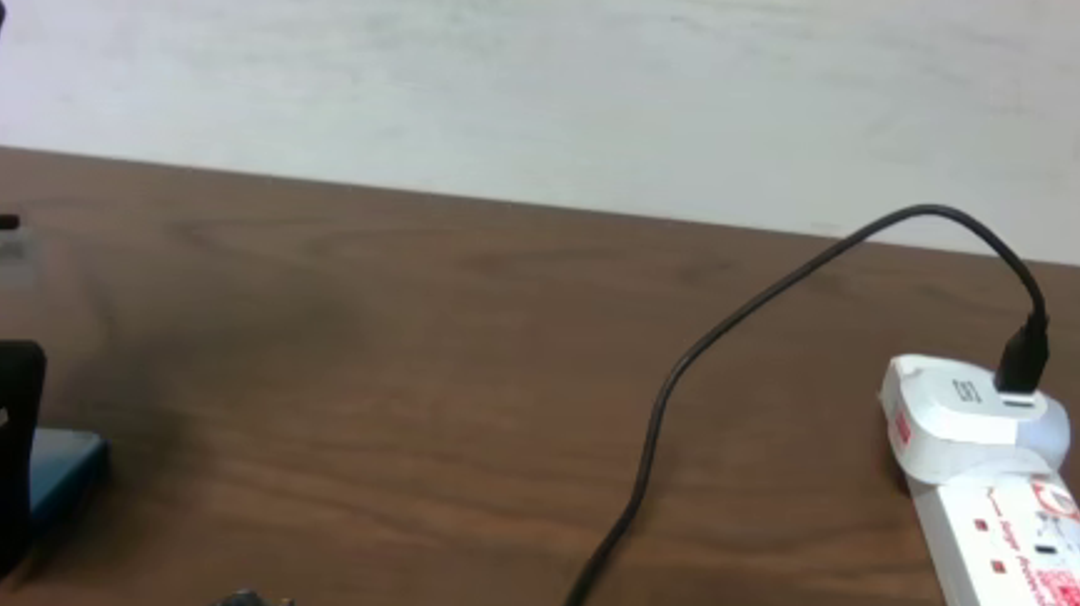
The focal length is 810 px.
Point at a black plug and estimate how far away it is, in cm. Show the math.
Position in the image: (1023, 360)
Endpoints: (1011, 391), (1041, 312)
Size in the image = √((1041 − 1011)² + (391 − 312)²) = 85 px
Actual size ≈ 3.9 cm
Distance from the camera = focal length × actual size / size in the image = 810 × 3.9 / 85 = 37.2 cm
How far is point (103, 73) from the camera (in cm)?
56.1
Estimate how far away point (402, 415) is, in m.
0.38
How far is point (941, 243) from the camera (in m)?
0.61
